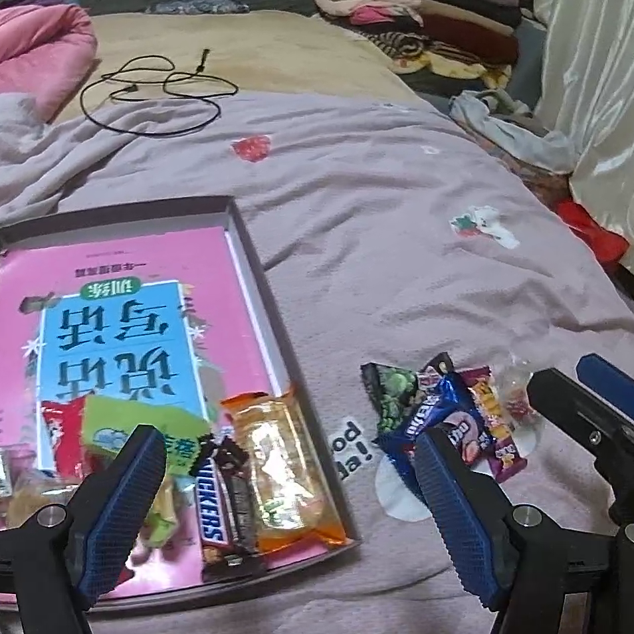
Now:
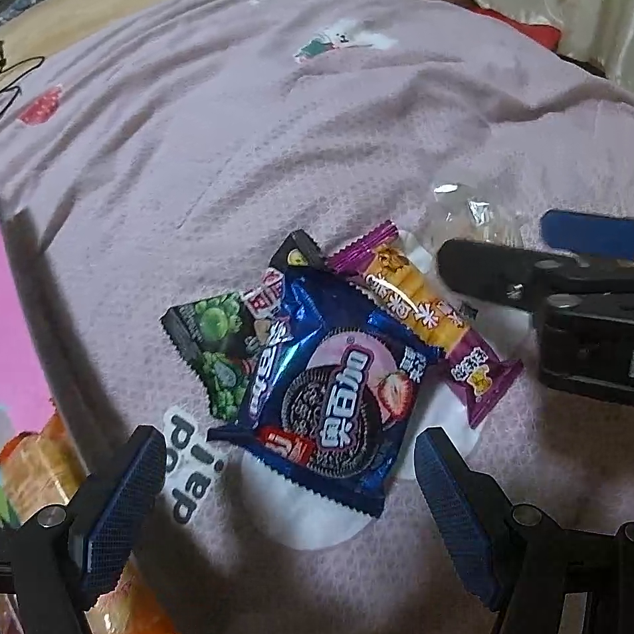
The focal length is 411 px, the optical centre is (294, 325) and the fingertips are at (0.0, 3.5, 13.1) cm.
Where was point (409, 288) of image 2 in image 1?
[489, 404]
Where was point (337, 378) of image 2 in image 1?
[451, 432]
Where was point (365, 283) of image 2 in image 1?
[472, 393]
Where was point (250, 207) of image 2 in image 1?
[417, 324]
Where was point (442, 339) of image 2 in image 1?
[497, 434]
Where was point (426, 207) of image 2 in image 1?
[504, 366]
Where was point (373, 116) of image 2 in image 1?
[494, 300]
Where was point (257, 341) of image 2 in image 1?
[415, 400]
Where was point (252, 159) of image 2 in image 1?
[424, 295]
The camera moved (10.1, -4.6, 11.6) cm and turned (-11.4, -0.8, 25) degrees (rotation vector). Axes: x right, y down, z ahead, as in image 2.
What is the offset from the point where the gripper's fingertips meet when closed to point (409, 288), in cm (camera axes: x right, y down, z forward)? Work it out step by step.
Same point in image 1: (489, 404)
Lens distortion: too large to triangulate
Depth ≈ 15.5 cm
Right of the camera ≈ 4.5 cm
Down from the camera ≈ -1.4 cm
From the fingertips = (right, down, depth) - fingertips = (4.5, -1.4, 15.5) - (0.0, 3.5, 13.1) = (4.5, -4.9, 2.4) cm
Would the fingertips close on that exact spot? no
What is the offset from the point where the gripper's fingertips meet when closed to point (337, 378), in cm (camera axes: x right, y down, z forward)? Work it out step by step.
Same point in image 1: (451, 432)
Lens distortion: too large to triangulate
Depth ≈ 13.4 cm
Right of the camera = (x - centre x) · depth / focal length = (337 - 294) · 13.4 / 411 = 1.4 cm
Down from the camera = (y - centre y) · depth / focal length = (378 - 325) · 13.4 / 411 = 1.7 cm
From the fingertips = (right, down, depth) - fingertips = (1.4, 1.7, 13.4) - (0.0, 3.5, 13.1) = (1.4, -1.8, 0.3) cm
Would the fingertips close on that exact spot? maybe
